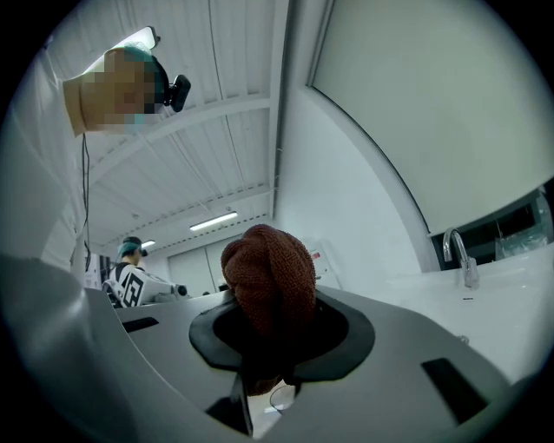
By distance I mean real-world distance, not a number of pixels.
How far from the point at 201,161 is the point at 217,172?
37.4 cm

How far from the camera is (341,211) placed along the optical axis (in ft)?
3.30

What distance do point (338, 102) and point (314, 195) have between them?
2.990 feet

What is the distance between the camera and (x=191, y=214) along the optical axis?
271.8 centimetres

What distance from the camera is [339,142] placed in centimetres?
76.6

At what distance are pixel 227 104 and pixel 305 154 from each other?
0.98m

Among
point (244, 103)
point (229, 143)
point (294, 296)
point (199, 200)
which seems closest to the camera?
point (294, 296)

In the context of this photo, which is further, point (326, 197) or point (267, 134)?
point (267, 134)

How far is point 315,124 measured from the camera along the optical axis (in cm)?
93.0

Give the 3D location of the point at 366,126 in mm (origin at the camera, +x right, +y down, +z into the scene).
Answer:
(590, -634, 654)

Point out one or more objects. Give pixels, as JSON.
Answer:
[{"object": "bunched brown cloth", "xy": [268, 277]}]

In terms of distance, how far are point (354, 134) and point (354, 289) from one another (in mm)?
1282

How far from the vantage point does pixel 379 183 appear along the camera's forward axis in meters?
0.58

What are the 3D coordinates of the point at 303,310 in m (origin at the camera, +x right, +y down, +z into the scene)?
(0.016, 0.055, 0.071)

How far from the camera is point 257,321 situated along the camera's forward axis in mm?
69

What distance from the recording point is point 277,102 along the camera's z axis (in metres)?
1.14

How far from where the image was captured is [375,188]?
0.62 meters

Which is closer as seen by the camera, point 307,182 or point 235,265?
point 235,265
